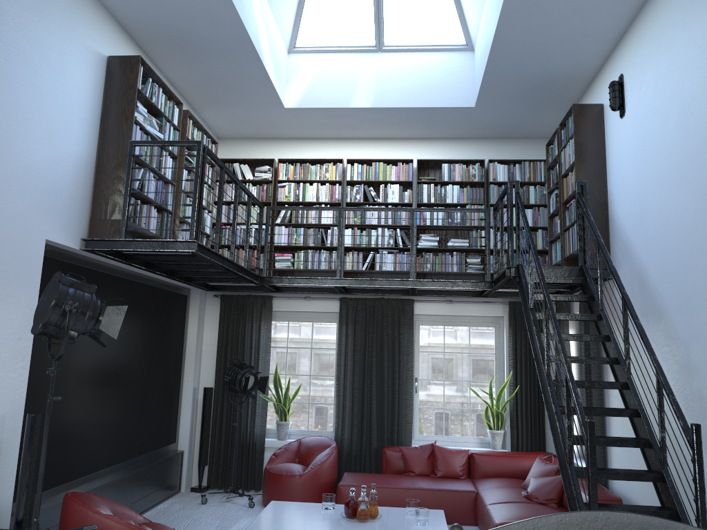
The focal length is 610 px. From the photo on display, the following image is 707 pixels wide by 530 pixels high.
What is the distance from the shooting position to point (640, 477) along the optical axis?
12.4ft

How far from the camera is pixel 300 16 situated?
7.02m

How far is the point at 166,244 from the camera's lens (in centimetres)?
486

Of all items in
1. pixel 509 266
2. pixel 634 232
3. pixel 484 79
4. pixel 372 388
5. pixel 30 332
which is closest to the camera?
pixel 30 332

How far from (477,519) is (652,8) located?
4900mm

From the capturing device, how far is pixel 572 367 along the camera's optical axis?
7103mm

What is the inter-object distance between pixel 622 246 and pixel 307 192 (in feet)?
12.9

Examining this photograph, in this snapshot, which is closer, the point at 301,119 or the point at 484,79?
the point at 484,79

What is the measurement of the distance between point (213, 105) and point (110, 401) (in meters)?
3.53

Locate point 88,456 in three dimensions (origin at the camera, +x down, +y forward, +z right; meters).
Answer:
(1.87, 5.30, -2.30)

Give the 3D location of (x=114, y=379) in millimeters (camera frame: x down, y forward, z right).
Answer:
(1311, 5750, -2249)

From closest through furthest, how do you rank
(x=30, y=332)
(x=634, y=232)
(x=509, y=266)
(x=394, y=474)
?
(x=30, y=332), (x=634, y=232), (x=509, y=266), (x=394, y=474)

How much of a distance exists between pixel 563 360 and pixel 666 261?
1.21 meters

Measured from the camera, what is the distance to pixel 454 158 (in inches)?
317

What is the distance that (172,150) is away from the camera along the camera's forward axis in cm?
607

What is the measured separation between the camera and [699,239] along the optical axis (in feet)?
13.0

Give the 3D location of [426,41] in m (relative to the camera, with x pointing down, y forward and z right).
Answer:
(-2.34, 7.18, 0.86)

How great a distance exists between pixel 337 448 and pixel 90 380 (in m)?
3.23

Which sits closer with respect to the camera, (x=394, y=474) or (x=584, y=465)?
(x=584, y=465)

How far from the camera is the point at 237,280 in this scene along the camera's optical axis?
277 inches

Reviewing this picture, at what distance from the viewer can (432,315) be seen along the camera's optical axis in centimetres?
782

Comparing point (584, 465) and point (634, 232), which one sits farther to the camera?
point (584, 465)

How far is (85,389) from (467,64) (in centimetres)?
529
